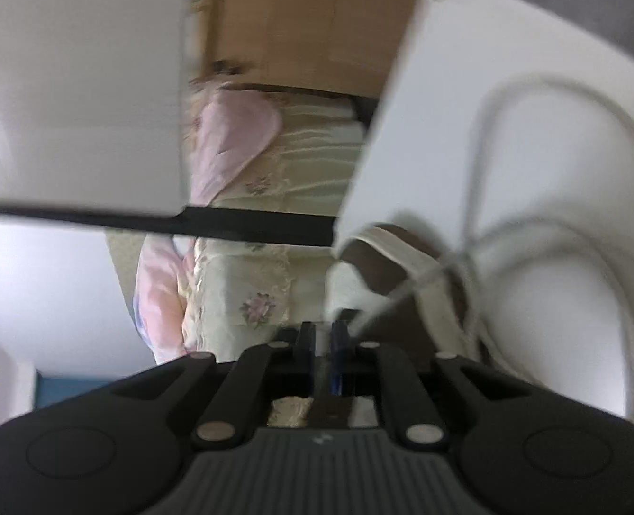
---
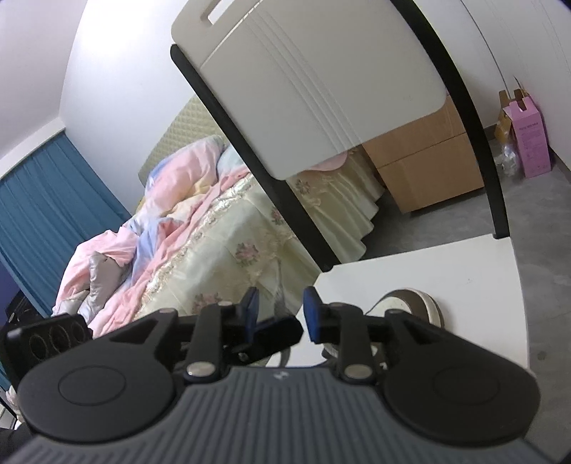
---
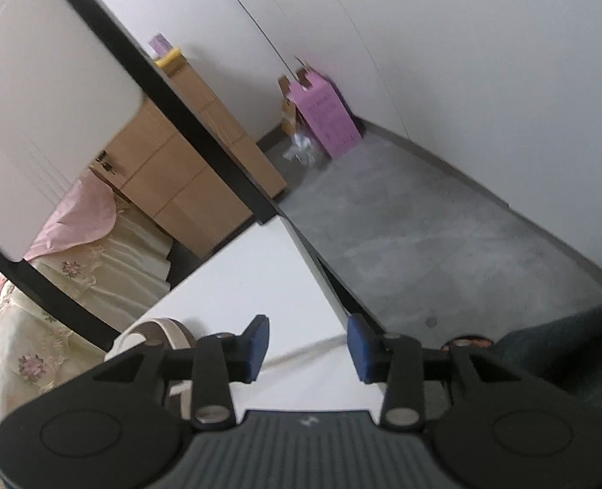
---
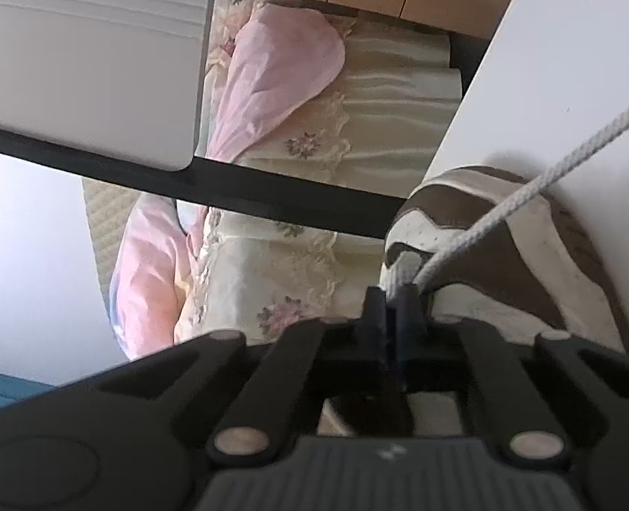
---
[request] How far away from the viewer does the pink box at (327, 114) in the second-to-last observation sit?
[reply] Looks like 3.3 ft.
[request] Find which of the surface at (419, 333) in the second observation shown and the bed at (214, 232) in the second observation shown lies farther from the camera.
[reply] The bed at (214, 232) in the second observation shown is the farther one.
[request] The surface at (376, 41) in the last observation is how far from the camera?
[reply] It's roughly 3.3 ft from the lens.
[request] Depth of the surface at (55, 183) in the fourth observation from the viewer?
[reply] 5.8 ft or so.
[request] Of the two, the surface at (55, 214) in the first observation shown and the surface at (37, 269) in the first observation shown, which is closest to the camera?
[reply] I'd say the surface at (55, 214) in the first observation shown.
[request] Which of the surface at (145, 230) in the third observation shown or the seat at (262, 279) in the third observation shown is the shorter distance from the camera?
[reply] The nearer one is the seat at (262, 279) in the third observation shown.
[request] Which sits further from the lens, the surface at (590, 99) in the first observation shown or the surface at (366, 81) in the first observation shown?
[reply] The surface at (366, 81) in the first observation shown is further.
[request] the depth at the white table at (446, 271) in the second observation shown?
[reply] 1.0 ft.
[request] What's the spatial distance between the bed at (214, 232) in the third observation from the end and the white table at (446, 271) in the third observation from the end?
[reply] The distance is about 1.6 ft.
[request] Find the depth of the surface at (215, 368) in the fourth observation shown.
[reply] 0.3 ft.
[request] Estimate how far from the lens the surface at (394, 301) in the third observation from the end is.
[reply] It's 0.9 ft away.
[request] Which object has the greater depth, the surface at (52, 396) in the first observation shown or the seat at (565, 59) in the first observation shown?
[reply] The farther one is the surface at (52, 396) in the first observation shown.
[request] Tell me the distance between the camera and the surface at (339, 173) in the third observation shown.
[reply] 3.4 ft, roughly.
